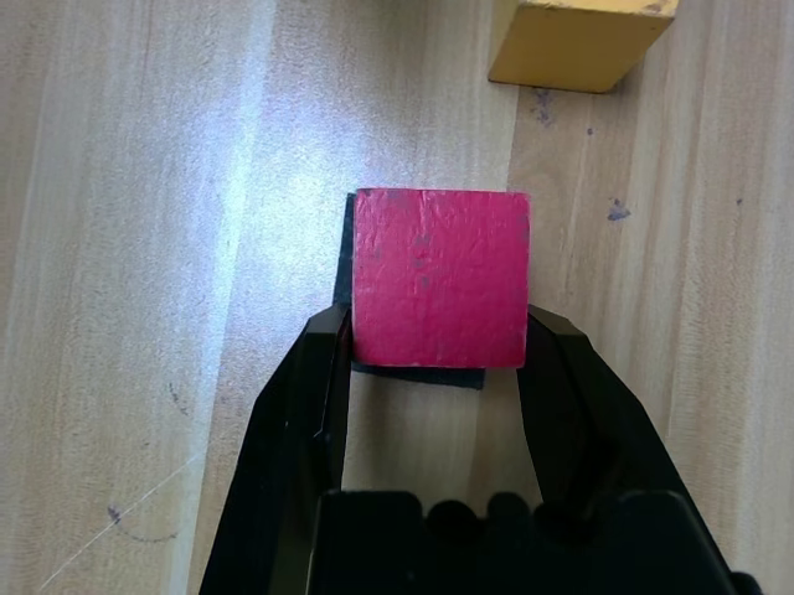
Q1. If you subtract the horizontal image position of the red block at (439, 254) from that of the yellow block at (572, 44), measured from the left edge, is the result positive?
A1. yes

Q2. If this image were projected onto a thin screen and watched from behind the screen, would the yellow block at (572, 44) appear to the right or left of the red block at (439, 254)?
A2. left

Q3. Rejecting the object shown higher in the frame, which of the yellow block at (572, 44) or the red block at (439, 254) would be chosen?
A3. the red block

